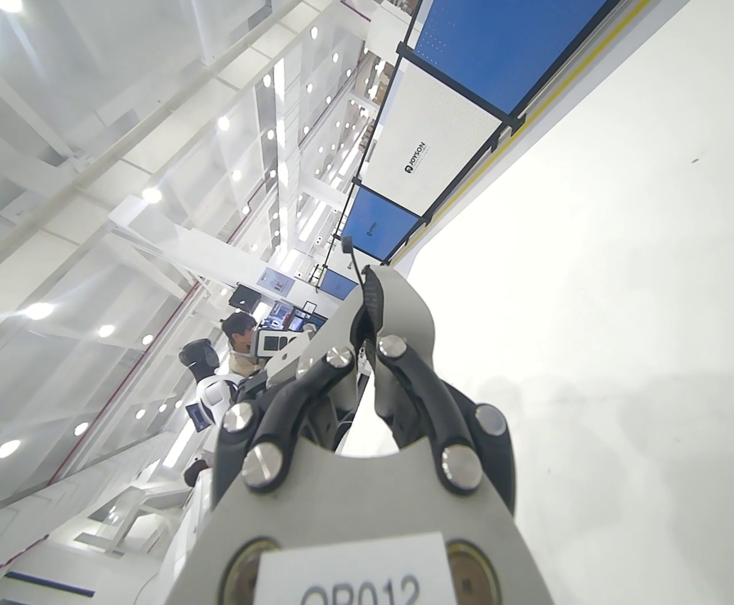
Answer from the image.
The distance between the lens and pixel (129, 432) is eighteen feet.
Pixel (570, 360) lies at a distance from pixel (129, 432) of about twenty-six feet.
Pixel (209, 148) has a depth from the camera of fifteen feet.
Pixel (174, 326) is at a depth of seventeen feet.
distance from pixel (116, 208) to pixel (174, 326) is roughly nine feet
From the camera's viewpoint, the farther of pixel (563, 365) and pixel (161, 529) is pixel (161, 529).
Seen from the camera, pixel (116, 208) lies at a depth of eleven feet.
